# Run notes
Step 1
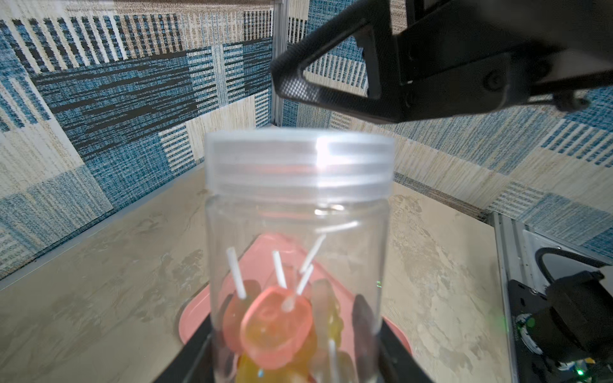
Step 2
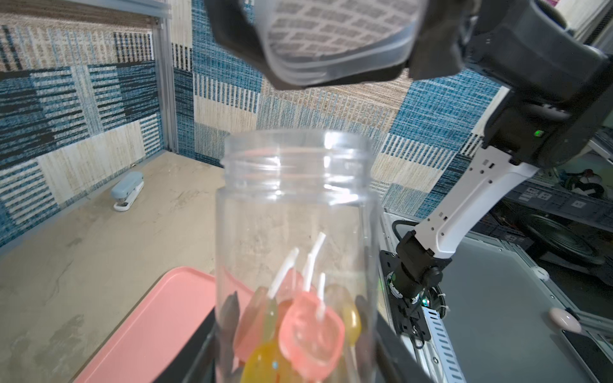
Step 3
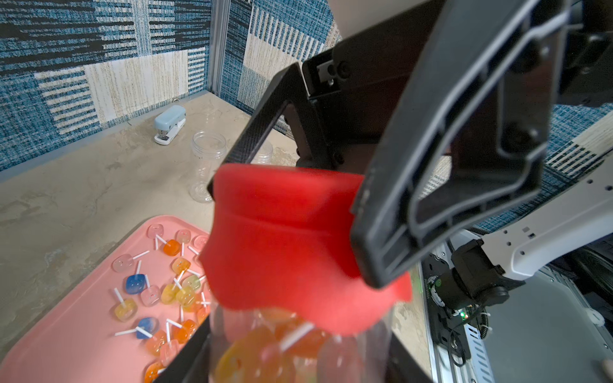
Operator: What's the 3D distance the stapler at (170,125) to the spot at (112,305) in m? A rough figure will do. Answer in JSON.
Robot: {"value_m": 0.32}
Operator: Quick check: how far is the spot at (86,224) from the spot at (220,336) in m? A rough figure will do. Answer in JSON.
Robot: {"value_m": 0.37}
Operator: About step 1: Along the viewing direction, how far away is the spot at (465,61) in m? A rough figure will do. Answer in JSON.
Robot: {"value_m": 0.09}
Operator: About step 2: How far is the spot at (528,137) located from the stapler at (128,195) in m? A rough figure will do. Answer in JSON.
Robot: {"value_m": 0.73}
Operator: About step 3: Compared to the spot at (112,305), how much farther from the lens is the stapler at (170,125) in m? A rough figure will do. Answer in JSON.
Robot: {"value_m": 0.19}
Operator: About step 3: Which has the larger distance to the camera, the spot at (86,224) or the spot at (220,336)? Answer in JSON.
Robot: {"value": "spot at (86,224)"}
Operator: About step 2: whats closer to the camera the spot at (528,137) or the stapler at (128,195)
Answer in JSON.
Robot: {"value": "spot at (528,137)"}
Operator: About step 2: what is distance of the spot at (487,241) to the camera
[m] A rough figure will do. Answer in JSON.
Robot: {"value_m": 0.73}
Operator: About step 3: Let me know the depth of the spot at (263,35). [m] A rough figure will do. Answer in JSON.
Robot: {"value_m": 0.60}
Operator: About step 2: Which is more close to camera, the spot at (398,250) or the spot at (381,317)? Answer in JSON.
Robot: {"value": "spot at (381,317)"}
